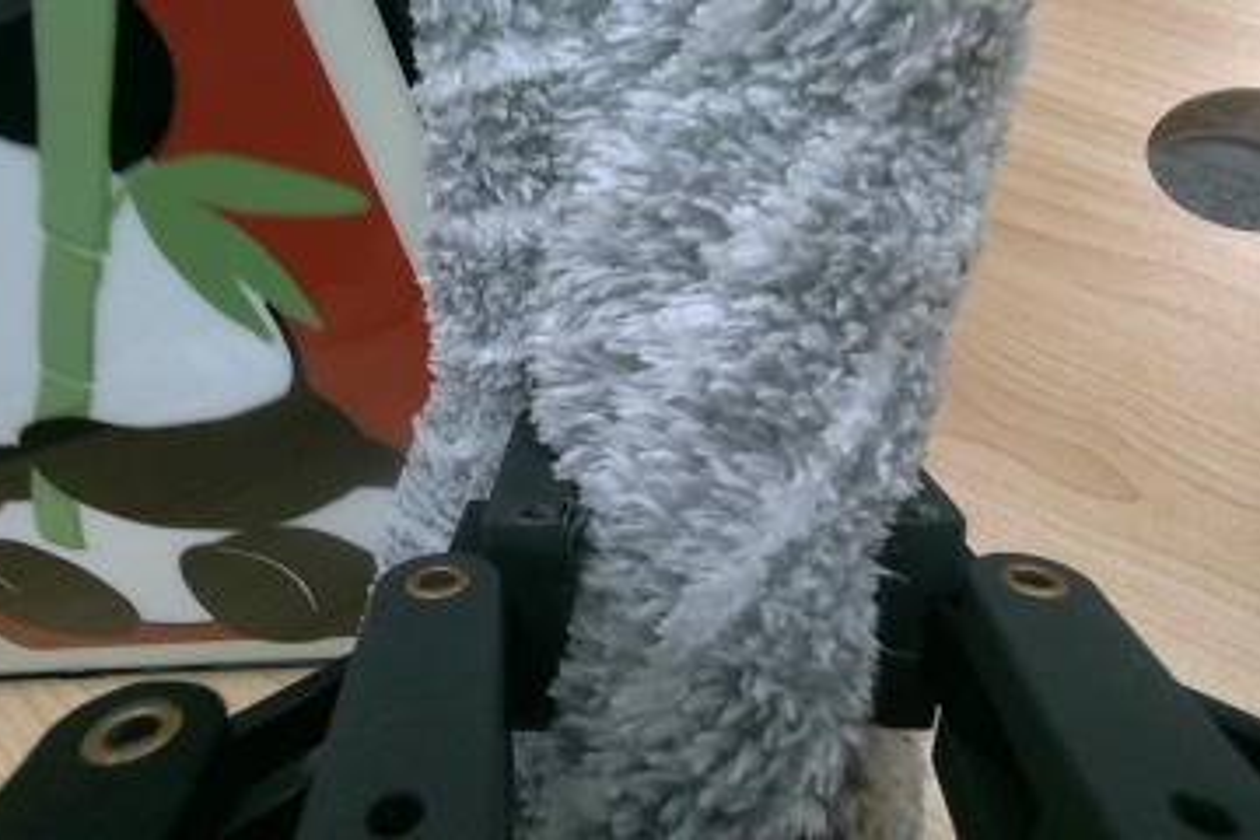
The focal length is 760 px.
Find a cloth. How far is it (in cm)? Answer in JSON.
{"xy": [712, 316], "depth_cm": 7.3}
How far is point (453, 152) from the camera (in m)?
0.08
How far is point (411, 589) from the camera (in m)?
0.07
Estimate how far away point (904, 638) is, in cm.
7.7
